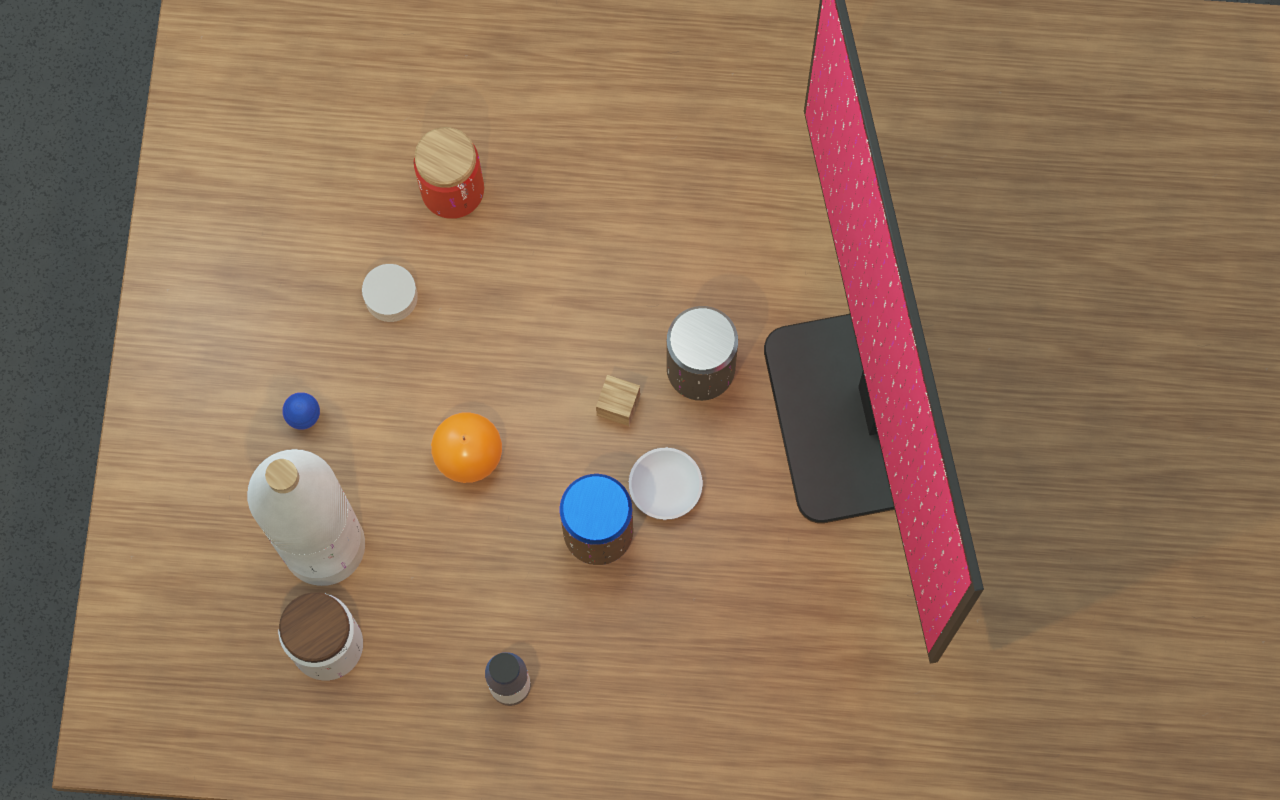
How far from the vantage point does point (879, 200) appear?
7.352 ft

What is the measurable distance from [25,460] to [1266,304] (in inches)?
70.81

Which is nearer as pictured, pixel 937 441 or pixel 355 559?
pixel 937 441

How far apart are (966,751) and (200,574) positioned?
821 millimetres

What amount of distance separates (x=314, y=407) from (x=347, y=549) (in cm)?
18.2

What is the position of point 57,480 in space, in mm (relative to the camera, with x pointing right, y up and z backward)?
(-831, -115, -3600)

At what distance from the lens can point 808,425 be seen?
2684 mm

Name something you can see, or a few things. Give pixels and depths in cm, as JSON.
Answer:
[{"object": "ball", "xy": [301, 410], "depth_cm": 266.2}, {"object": "jar", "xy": [448, 173], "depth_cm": 265.9}]

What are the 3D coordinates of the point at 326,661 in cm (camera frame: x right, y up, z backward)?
(-31.5, -26.3, -253.6)

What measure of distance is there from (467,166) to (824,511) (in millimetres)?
523

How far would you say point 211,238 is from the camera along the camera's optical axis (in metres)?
2.756

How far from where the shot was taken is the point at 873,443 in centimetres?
267.8

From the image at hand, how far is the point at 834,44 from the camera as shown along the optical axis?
91.81 inches

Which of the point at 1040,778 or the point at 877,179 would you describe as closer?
the point at 877,179

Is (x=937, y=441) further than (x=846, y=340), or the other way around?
(x=846, y=340)

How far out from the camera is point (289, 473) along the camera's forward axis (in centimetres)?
236.4

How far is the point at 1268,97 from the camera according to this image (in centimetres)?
279.1

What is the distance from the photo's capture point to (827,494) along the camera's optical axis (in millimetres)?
2664
